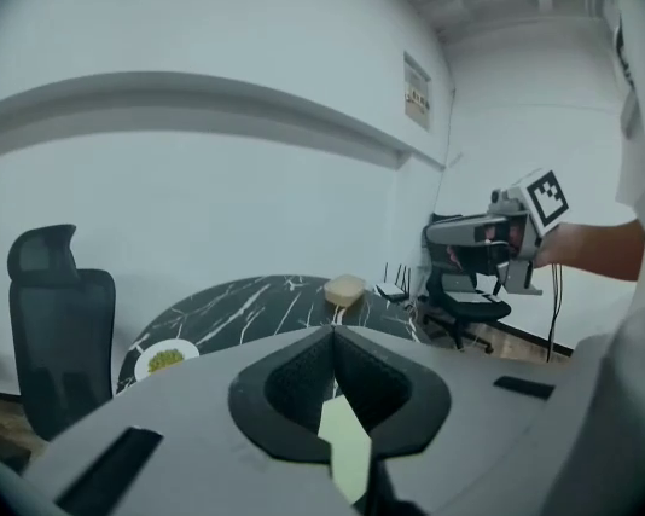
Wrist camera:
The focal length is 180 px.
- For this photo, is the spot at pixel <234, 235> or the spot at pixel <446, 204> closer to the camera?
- Going with the spot at pixel <234, 235>.
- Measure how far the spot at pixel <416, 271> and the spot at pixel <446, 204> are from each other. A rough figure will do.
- The distance is about 71 cm.
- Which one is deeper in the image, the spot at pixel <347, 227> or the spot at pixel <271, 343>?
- That would be the spot at pixel <347, 227>.
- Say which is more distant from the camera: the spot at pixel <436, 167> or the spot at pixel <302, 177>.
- My answer is the spot at pixel <436, 167>.
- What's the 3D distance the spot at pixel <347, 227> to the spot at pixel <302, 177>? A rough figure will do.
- Somewhere around 43 cm.
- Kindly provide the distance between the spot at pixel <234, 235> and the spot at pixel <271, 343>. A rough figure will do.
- Approximately 79 cm.
